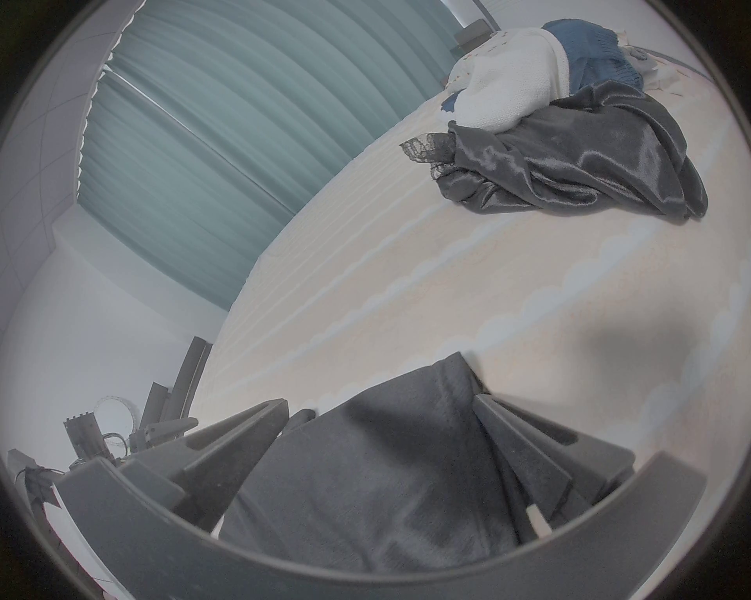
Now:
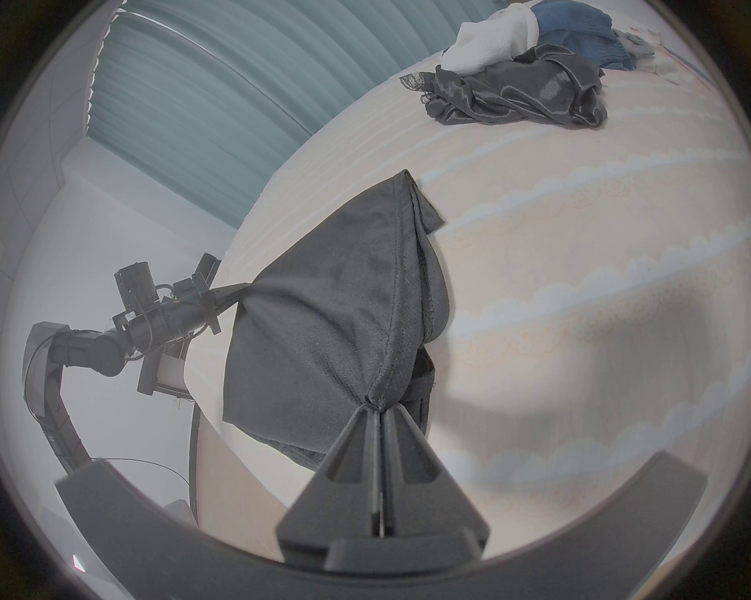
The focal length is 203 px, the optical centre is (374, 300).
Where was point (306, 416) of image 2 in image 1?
out of view
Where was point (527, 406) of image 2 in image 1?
out of view
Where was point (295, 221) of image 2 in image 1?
[279, 349]
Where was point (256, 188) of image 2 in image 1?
[243, 270]
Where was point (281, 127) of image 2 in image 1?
[263, 207]
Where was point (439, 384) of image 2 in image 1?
out of view
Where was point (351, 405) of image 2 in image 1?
out of view
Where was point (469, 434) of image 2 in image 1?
out of view
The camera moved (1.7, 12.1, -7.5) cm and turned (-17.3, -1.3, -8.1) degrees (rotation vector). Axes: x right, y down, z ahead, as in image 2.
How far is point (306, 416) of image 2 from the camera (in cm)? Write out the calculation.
Match in image 1: out of view, so can't triangulate
Depth by eye ≈ 13.0 cm
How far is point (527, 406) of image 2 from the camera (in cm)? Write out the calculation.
Match in image 1: out of view, so can't triangulate
Depth by eye ≈ 7.3 cm
